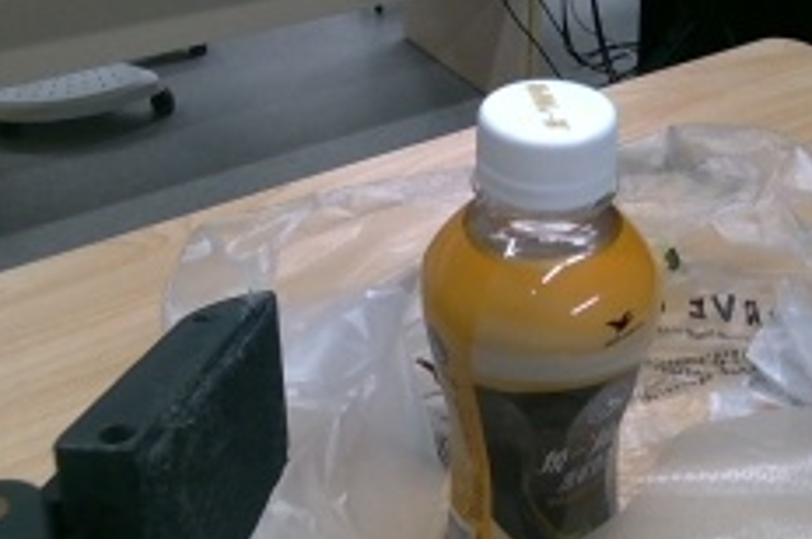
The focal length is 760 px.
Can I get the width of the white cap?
3 centimeters
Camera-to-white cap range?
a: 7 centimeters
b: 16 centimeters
b
